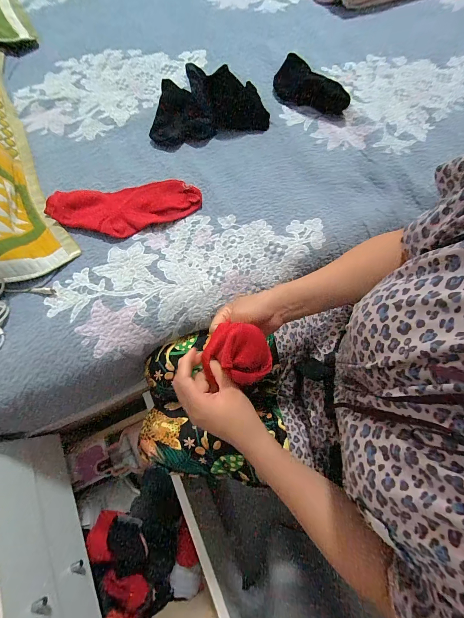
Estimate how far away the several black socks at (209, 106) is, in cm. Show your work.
Edge pixels: (152, 122), (269, 122)
True size ≈ 22.7 cm
Size in pixels = 269 - 152 = 117 px
Focal length ≈ 270 px
Distance = focal length · true size / size in pixels = 270 · 22.7 / 117 = 52.4 cm
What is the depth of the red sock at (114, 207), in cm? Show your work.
Edge pixels: (48, 216), (203, 199)
True size ≈ 27.3 cm
Size in pixels = √((203 - 48)² + (216 - 199)²) = 156 px
Distance = focal length · true size / size in pixels = 270 · 27.3 / 156 = 47.2 cm
